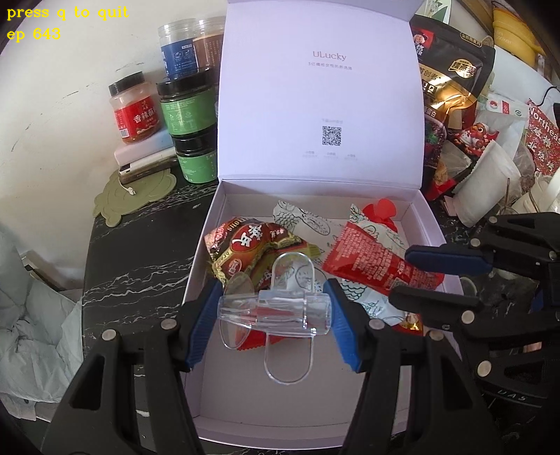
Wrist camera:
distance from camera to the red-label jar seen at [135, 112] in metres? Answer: ~0.238 m
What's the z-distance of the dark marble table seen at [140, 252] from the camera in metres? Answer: ~0.224 m
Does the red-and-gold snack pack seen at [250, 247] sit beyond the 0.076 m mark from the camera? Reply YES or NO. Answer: YES
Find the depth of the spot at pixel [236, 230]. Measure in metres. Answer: ~0.144 m
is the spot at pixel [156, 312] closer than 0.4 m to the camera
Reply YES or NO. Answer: YES
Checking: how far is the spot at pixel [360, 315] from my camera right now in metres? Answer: ~0.082 m
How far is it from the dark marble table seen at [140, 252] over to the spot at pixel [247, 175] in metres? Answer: ~0.160 m
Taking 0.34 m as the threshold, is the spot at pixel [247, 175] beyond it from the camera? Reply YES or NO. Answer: NO
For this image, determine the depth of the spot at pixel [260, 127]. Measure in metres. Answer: ~0.193 m
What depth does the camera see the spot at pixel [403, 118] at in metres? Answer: ~0.177 m
